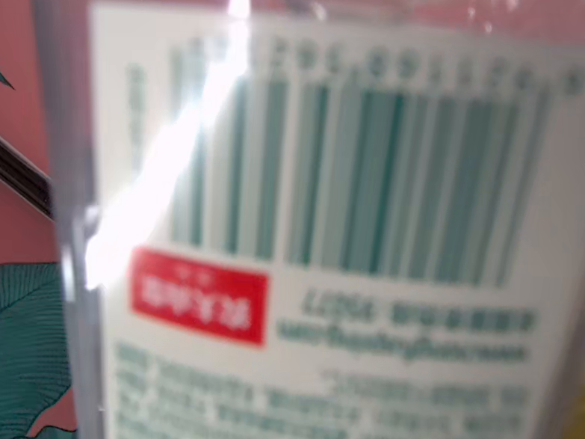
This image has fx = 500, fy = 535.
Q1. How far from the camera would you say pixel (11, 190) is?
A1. 74.6 cm

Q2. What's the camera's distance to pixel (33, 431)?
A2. 67.2 cm

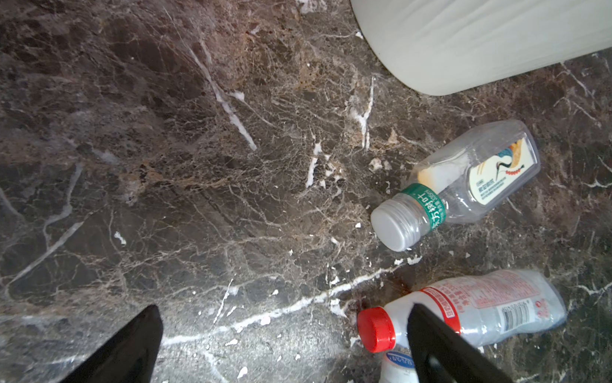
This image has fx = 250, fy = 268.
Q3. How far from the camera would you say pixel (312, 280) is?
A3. 21.9 cm

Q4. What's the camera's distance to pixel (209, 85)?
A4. 18.0 cm

